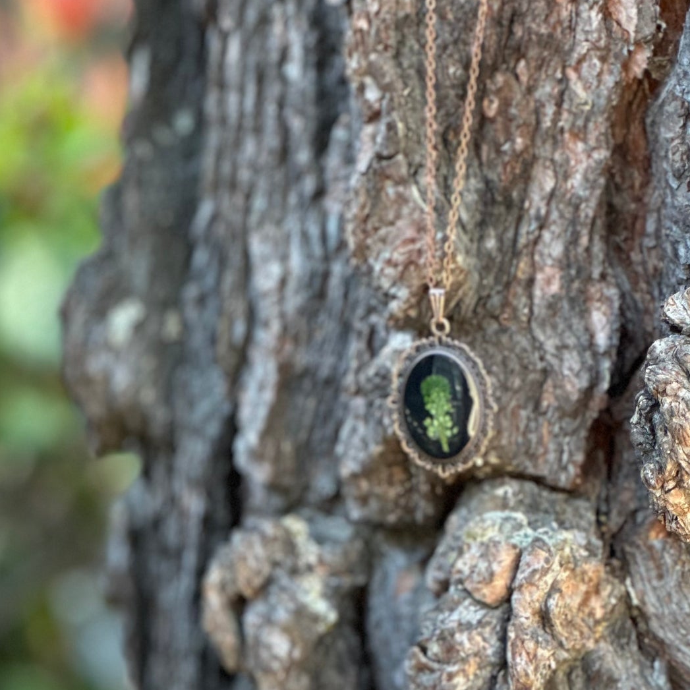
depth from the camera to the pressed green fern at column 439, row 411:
0.361 m
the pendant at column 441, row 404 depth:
0.361 m
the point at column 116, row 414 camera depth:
0.437 m
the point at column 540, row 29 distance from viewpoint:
0.364 m
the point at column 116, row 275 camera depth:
0.444 m
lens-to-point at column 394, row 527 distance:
0.391 m
